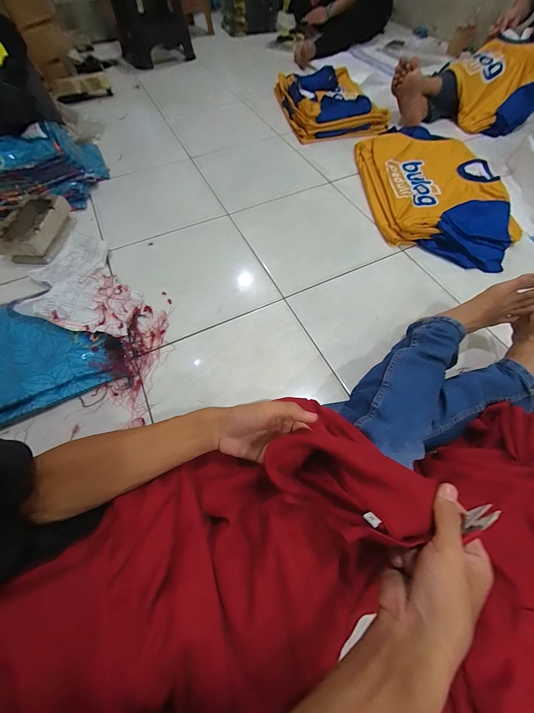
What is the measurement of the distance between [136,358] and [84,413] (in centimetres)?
15.3

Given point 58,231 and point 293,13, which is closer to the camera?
point 58,231

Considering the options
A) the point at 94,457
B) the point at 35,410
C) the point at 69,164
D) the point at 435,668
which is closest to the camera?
the point at 435,668

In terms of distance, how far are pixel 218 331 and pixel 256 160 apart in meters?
0.718

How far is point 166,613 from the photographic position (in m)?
0.244

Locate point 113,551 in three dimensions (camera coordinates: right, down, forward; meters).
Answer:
(-0.147, 0.188, 0.252)

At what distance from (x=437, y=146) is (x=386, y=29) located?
1049 millimetres

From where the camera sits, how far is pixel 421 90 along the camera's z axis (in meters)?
0.898

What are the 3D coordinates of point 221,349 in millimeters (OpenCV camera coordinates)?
(-109, -15, 625)

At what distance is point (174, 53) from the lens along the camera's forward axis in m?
1.249

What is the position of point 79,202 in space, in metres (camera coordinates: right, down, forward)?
(-0.628, -0.515, 0.876)

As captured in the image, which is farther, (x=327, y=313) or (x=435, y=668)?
(x=327, y=313)

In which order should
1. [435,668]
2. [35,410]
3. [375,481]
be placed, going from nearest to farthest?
[435,668] → [375,481] → [35,410]

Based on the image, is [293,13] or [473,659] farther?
[293,13]

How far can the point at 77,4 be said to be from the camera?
1006mm

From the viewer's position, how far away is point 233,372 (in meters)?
0.603

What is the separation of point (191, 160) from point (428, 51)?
137.7 cm

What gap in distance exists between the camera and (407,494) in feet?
0.806

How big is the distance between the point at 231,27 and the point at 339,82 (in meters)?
0.645

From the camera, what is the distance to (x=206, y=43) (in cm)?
126.7

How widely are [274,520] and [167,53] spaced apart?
78.99 inches

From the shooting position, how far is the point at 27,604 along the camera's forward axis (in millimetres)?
208

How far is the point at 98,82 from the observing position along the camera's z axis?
3.640ft
